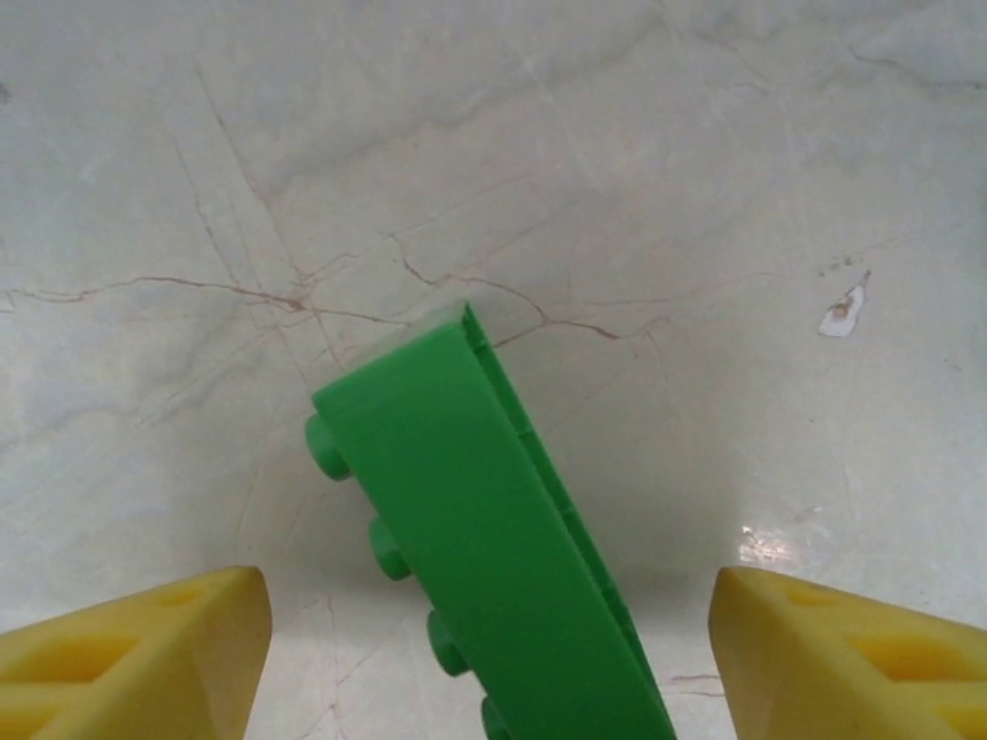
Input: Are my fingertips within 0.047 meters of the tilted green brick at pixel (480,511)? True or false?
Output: True.
